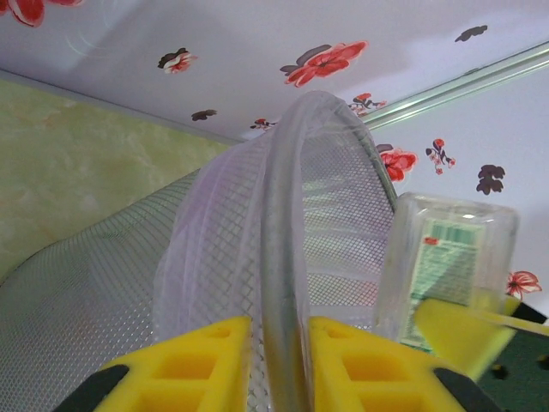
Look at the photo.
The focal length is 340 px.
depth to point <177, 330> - 11.4 centimeters
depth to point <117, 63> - 35.9 centimeters
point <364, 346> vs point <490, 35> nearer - point <364, 346>
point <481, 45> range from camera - 52.9 centimeters
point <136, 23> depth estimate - 31.3 centimeters
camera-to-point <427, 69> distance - 56.5 centimeters
